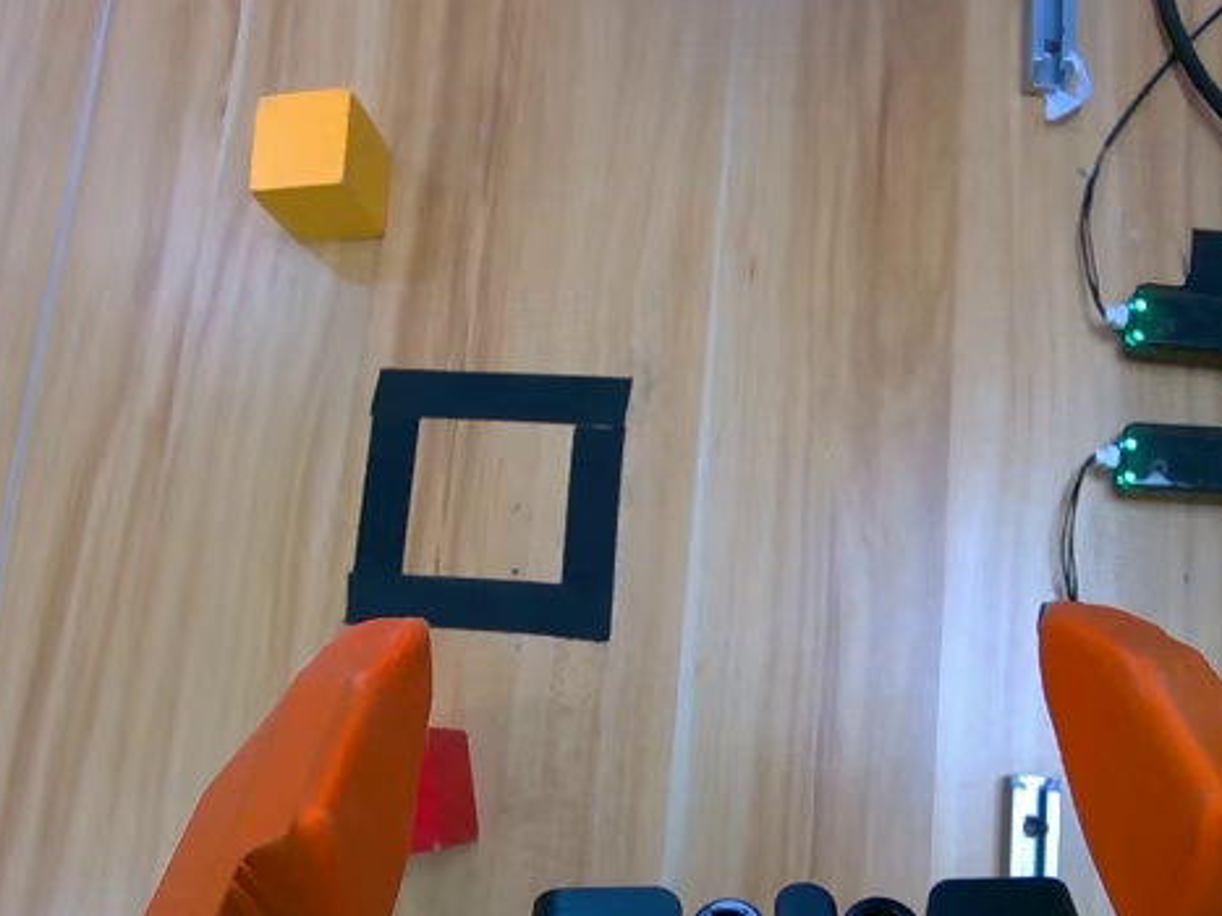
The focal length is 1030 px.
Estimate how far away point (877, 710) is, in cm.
36.2
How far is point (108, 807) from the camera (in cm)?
39.5
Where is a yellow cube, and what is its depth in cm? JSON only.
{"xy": [317, 145], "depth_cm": 38.6}
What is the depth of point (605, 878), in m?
0.365
